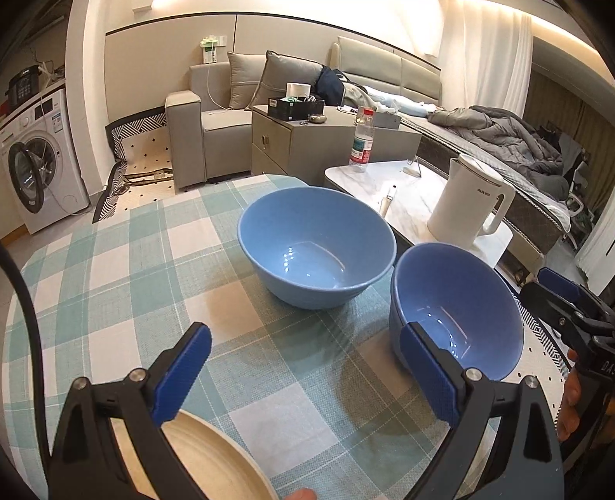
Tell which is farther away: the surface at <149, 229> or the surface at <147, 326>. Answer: The surface at <149, 229>
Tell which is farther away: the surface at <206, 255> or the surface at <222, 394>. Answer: The surface at <206, 255>
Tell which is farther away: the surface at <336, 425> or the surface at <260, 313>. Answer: The surface at <260, 313>
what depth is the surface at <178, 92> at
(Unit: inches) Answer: 49.3 inches
